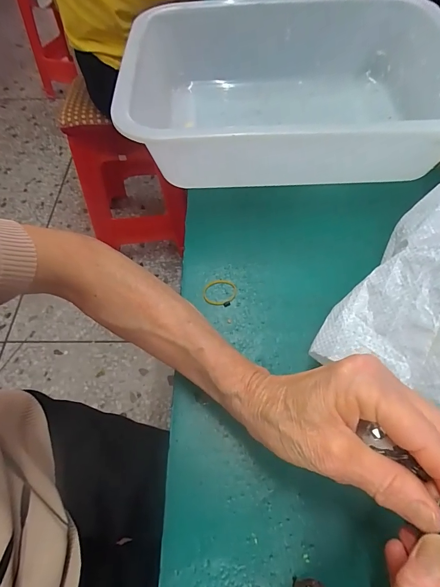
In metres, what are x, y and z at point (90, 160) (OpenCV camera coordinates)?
(-0.385, -0.396, 1.028)

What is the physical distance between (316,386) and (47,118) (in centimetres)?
237.1

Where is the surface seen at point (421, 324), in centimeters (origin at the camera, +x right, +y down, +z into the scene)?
(13.4, 2.1, 23.0)

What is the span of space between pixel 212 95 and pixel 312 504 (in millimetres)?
536

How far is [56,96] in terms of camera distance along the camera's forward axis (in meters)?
2.126

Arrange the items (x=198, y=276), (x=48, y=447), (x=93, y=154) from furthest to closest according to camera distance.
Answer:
1. (x=93, y=154)
2. (x=48, y=447)
3. (x=198, y=276)

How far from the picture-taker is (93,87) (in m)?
0.859

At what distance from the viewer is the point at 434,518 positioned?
0.535 feet

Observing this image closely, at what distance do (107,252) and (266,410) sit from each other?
188 mm

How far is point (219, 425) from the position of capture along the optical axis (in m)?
0.263

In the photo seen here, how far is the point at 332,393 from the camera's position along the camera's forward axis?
0.183 meters

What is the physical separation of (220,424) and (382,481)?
0.121 meters

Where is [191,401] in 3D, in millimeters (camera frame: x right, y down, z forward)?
(-23, 84, 271)

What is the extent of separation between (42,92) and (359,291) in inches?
98.42

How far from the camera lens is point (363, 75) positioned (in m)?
0.508

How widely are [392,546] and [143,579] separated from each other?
0.335m

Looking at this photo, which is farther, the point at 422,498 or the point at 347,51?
the point at 347,51

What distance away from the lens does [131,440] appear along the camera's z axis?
0.466m

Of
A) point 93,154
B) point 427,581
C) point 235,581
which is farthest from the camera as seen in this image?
point 93,154

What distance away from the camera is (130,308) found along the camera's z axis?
0.881 ft

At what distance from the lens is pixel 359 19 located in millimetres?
454

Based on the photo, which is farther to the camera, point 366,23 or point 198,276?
point 366,23
